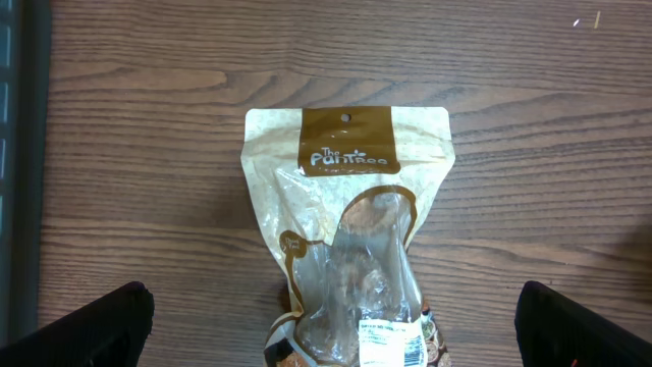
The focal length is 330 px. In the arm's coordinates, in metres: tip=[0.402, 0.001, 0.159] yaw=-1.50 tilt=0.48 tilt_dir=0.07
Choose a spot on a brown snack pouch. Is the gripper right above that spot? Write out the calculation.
Brown snack pouch: pixel (347, 166)
Spot straight below the gripper: (325, 236)
Error right in the image: about 0.015 m
Error up in the image: about 0.048 m
Image right, in the arm's axes = (cos(yaw), sin(yaw)) = (cos(-1.50), sin(-1.50)) = (0.071, -0.997)
Image up, in the arm's axes = (-sin(yaw), cos(yaw)) = (0.997, 0.071)
Move = error right * image right + error up * image up = 0.015 * (0.071, -0.997) + 0.048 * (0.997, 0.071) = (0.049, -0.012) m
Goal = tip + move = (0.402, 0.001) + (0.049, -0.012) = (0.451, -0.011) m
Distance to move = sqrt(0.049^2 + (-0.012)^2) = 0.050 m
Lined up (within 0.02 m)? 0.050 >= 0.02, so no
